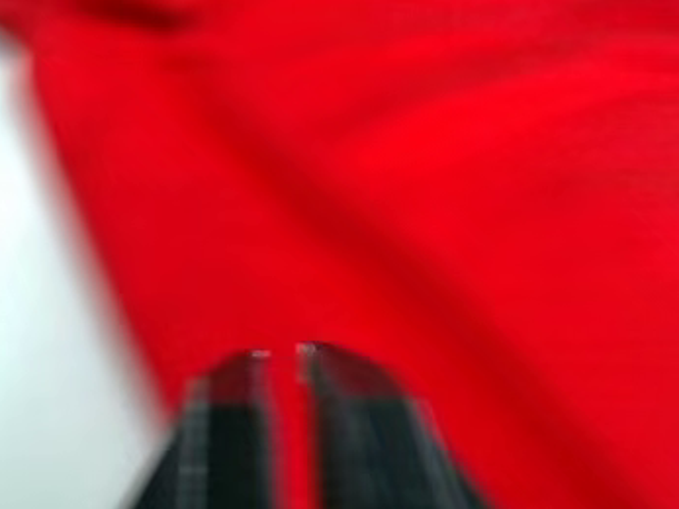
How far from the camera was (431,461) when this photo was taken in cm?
7.1

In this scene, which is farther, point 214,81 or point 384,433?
point 214,81

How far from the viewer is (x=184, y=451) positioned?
0.069 meters

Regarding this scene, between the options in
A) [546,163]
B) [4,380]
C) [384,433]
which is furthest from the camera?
[546,163]

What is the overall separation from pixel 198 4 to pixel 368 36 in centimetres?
6.2

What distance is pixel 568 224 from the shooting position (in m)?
0.206

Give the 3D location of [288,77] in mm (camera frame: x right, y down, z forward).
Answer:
(-17, -57, 249)

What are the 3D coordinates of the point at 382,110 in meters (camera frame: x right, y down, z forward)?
(0.012, -0.043, 0.235)

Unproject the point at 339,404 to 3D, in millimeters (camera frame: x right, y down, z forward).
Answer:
(0, 15, 76)

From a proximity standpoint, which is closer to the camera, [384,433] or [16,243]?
[384,433]

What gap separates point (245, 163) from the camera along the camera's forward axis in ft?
0.701

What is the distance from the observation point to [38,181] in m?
0.201

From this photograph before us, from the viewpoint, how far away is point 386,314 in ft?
0.586

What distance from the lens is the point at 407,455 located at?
0.071m

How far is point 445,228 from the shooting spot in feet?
0.657

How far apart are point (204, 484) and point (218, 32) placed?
225mm

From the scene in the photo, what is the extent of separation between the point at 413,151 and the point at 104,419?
11.7 cm

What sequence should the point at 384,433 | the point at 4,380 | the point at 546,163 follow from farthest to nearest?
1. the point at 546,163
2. the point at 4,380
3. the point at 384,433

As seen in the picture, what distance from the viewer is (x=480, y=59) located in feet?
0.869

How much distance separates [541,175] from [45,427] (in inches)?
5.82

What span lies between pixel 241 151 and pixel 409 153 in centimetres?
4.7

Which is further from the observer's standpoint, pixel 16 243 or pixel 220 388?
pixel 16 243

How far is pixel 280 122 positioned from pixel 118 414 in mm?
108
